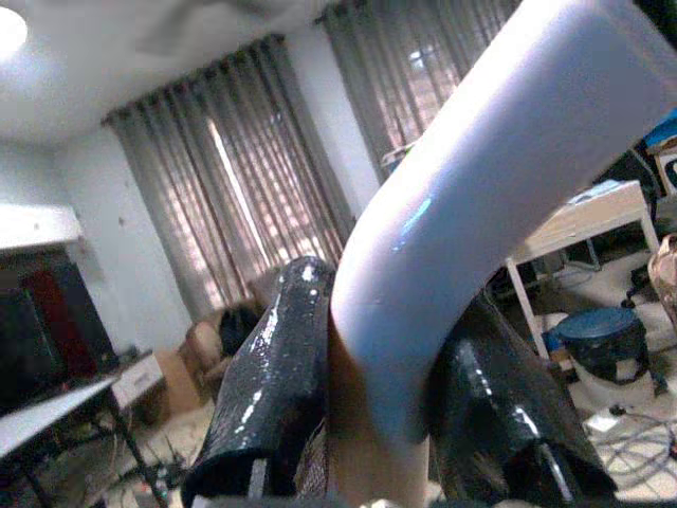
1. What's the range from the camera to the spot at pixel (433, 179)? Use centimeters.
Approximately 6.0 cm.
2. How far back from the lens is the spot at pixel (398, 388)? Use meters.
That's 0.068 m.
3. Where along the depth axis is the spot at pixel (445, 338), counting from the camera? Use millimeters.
About 65 mm.
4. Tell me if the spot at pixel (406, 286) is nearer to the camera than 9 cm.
Yes.
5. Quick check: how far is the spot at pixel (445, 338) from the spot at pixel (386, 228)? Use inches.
About 0.8 in, straight-line.
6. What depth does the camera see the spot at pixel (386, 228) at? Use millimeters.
Roughly 63 mm from the viewpoint.
